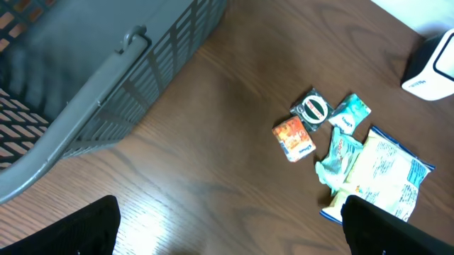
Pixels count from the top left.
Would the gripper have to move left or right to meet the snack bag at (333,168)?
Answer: right
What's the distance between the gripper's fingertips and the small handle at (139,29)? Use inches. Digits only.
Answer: 5.4
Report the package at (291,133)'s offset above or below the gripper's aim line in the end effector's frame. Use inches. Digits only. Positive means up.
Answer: -5.0
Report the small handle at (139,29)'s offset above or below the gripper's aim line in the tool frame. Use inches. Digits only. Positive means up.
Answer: 2.5
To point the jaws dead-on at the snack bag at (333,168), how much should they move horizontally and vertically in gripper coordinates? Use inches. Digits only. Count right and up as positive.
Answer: [7.9, -7.5]
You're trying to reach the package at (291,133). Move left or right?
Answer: right
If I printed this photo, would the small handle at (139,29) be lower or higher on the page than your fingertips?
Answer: higher
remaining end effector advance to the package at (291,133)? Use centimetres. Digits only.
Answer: 31.2
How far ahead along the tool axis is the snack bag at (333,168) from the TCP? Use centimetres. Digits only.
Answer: 28.8
